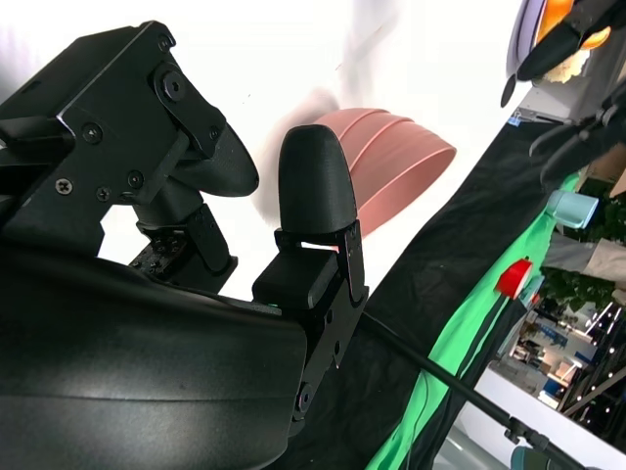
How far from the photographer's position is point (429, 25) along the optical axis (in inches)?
16.36

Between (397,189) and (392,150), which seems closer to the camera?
(392,150)

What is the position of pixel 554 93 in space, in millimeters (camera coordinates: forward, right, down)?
(1584, 990, -599)

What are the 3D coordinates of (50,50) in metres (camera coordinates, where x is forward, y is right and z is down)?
(0.179, -0.125, -0.088)

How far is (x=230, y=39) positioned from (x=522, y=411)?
7.444 ft

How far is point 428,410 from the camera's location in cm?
85.0

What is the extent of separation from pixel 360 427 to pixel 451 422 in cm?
48.5

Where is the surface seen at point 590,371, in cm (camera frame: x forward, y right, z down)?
(493.4, 355.5, 173.3)

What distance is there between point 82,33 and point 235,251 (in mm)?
190

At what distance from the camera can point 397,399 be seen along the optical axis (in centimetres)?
80.2

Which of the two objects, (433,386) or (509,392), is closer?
(433,386)

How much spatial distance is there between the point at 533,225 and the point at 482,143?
296mm

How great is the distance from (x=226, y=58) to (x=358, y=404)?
762mm

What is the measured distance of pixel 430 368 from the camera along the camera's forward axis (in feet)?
2.582

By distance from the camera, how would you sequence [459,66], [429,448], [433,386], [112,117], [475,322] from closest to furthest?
1. [112,117]
2. [459,66]
3. [433,386]
4. [475,322]
5. [429,448]

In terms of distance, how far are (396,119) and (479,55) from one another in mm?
346

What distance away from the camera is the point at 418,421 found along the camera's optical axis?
0.826m

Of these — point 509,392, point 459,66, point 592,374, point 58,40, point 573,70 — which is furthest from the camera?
point 592,374

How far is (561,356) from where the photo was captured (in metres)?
5.062

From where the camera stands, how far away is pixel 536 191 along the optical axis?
0.886 m

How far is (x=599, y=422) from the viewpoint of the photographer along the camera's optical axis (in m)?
4.821

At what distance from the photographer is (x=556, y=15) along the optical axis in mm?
526

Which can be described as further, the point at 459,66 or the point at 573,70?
the point at 573,70
